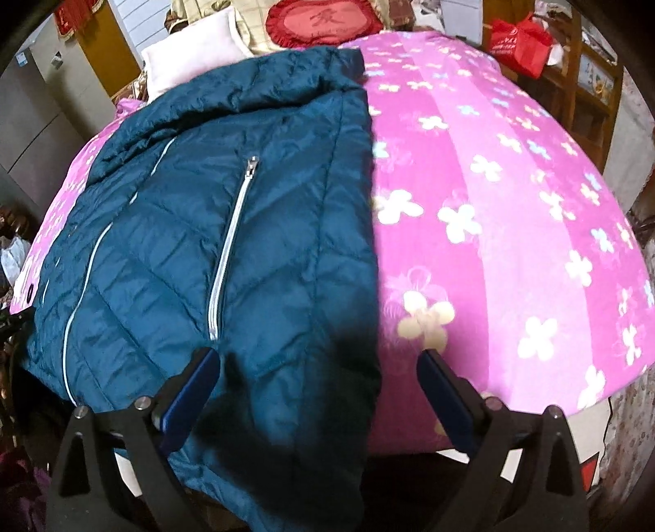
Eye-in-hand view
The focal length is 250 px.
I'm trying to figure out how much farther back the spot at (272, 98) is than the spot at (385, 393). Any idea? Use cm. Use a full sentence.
How much farther the spot at (272, 98) is than the spot at (385, 393) from the camera: 11.5 cm.
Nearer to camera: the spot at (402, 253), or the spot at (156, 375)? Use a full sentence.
Between the spot at (402, 253) and the spot at (156, 375), the one more in the foreground is the spot at (156, 375).
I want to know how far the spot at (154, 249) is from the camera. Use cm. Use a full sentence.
The distance from the camera to the spot at (154, 249) is 17.0 cm.
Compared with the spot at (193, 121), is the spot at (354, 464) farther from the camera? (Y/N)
N.
